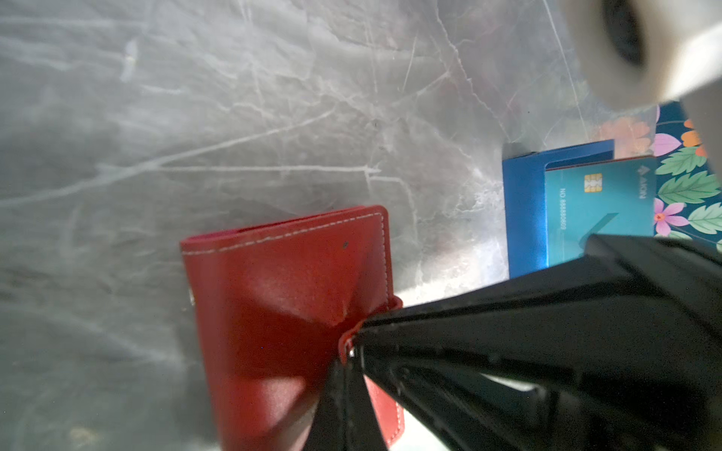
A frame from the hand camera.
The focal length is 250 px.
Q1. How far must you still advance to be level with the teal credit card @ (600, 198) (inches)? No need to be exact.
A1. 3

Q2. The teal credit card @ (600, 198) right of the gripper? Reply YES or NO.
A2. YES

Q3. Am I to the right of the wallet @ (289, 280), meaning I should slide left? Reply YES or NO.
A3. YES

